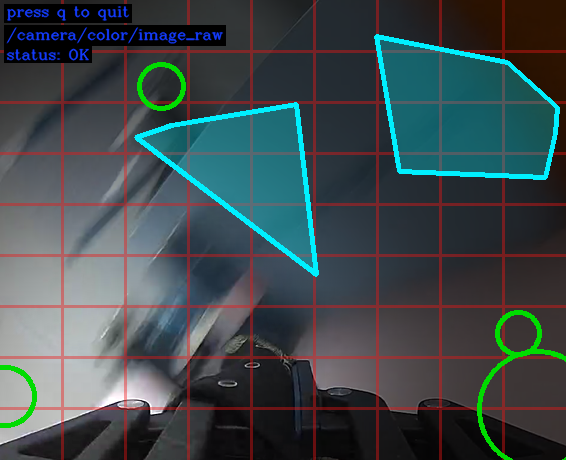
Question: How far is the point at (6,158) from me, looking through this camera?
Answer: The range from the camera to the point at (6,158) is 231 centimeters.

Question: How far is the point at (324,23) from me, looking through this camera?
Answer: As far as I can tell, the point at (324,23) is 36 centimeters from the camera.

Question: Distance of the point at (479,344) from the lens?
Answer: The camera is separated from the point at (479,344) by 30 centimeters.

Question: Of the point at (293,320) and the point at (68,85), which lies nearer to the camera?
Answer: In the comparison between the point at (293,320) and the point at (68,85), the closer to the camera is the point at (293,320).

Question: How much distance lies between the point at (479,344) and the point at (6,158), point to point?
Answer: In the real scene, the point at (479,344) and the point at (6,158) are separated by 275 centimeters, point to point.

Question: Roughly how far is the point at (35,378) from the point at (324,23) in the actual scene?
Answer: The segment joining the point at (35,378) and the point at (324,23) has a length of 239 centimeters.

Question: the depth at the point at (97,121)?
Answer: From the lens, the point at (97,121) is about 257 centimeters away.

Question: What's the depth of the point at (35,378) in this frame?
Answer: From the lens, the point at (35,378) is about 206 centimeters away.

